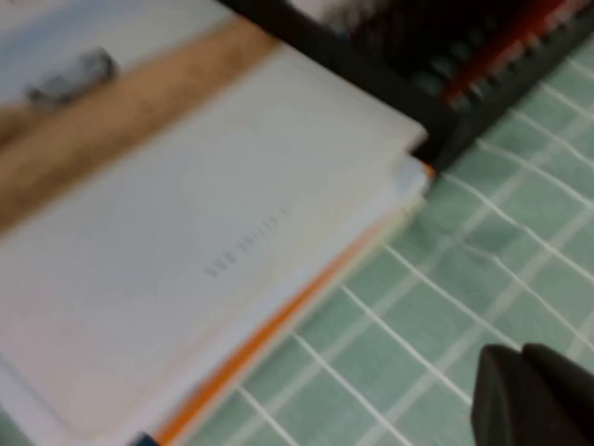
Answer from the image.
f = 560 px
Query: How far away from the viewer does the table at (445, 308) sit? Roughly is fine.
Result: 13in
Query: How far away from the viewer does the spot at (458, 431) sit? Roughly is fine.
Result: 12in
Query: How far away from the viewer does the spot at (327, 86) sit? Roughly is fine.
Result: 14in
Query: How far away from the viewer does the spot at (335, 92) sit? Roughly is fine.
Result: 14in
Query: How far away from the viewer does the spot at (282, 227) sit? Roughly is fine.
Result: 12in
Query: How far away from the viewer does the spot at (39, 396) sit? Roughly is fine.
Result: 10in
